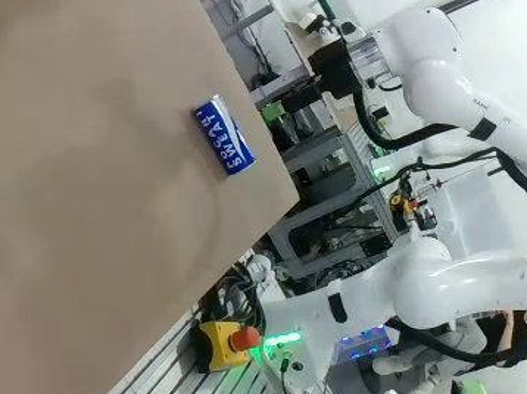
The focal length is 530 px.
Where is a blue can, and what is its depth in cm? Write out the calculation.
Position in the image: (223, 134)
Endpoints: (205, 103), (244, 169)
Span in pixels = √((244 − 205)² + (169 − 103)²) = 77 px
Actual span ≈ 13.1 cm
Distance = focal length × actual span / span in pixels = 530 × 13.1 / 77 = 90.2 cm
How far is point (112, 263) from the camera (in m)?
0.578
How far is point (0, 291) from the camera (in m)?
0.432
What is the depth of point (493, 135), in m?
0.817
